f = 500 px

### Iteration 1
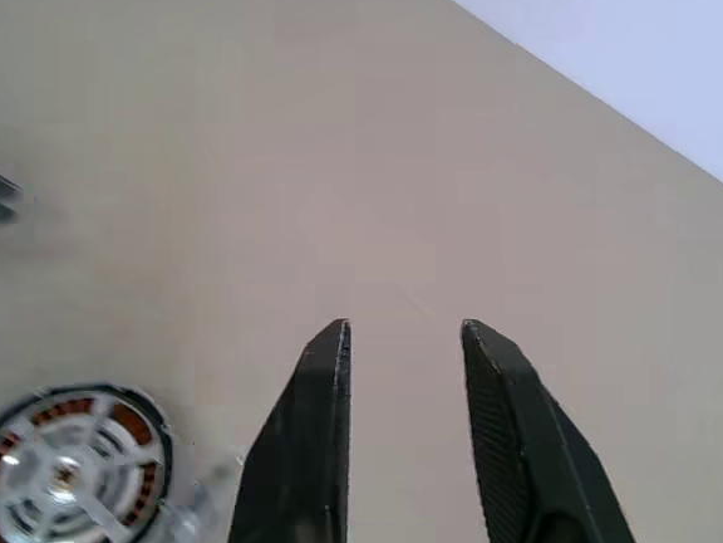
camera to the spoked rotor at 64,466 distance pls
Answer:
Estimated at 0.201 meters.
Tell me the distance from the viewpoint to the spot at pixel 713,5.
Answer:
0.453 meters.
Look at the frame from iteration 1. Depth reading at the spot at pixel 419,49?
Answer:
Maybe 0.524 meters.
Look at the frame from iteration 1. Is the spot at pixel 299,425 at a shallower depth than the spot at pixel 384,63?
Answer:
yes

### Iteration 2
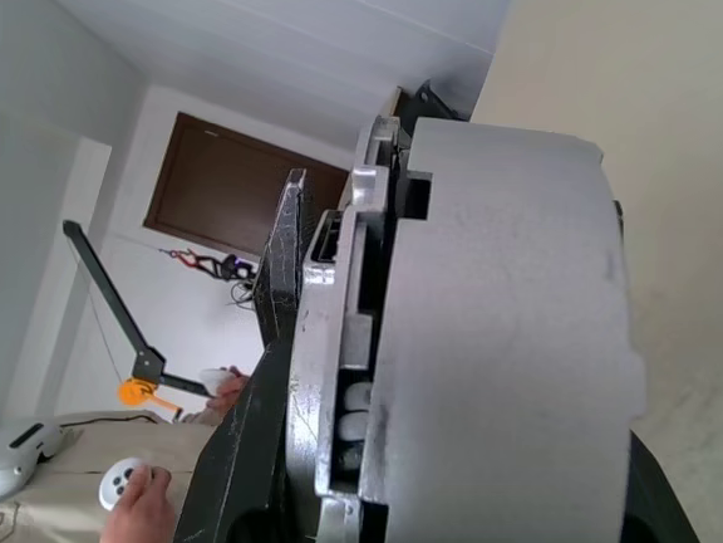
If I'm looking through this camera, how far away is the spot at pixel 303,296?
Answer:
0.068 meters, roughly.
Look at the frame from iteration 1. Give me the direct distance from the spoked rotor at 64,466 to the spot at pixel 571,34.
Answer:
Just about 0.588 meters.
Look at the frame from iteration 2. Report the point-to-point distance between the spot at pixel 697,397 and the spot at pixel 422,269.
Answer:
Looks like 0.215 meters.
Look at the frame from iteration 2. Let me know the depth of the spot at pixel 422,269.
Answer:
Roughly 0.061 meters from the viewpoint.
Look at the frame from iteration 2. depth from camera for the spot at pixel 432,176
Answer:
0.069 meters.
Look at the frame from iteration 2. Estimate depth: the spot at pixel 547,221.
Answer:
Approximately 0.064 meters.
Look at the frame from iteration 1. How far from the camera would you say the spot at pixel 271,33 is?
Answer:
Roughly 0.465 meters.
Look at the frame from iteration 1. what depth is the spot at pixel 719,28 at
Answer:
The spot at pixel 719,28 sits about 0.460 meters away.
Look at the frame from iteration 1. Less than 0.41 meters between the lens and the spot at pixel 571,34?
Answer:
no
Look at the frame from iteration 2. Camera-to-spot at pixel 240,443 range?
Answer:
Approximately 0.067 meters.
